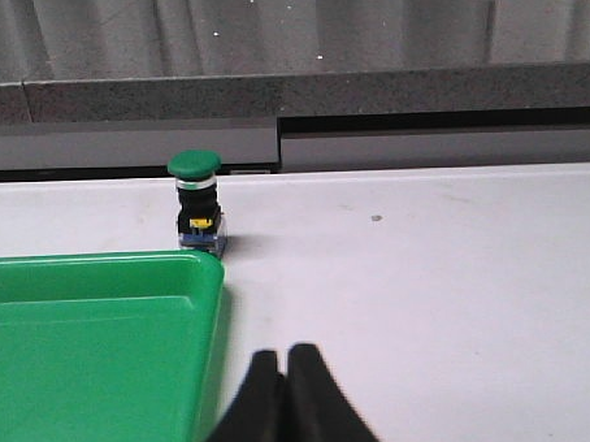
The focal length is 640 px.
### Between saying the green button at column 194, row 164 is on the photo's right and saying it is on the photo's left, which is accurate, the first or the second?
The second

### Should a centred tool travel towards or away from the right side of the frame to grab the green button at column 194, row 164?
Away from

